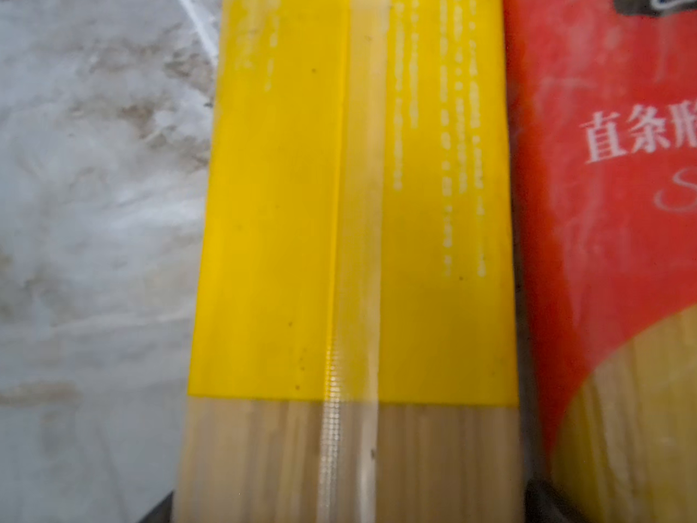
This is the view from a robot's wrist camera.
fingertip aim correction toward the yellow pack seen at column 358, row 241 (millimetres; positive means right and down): [0, -61]
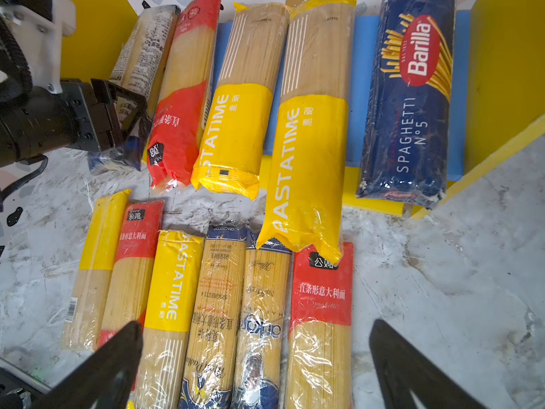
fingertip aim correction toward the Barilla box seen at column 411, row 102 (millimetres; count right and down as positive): [140, -68]
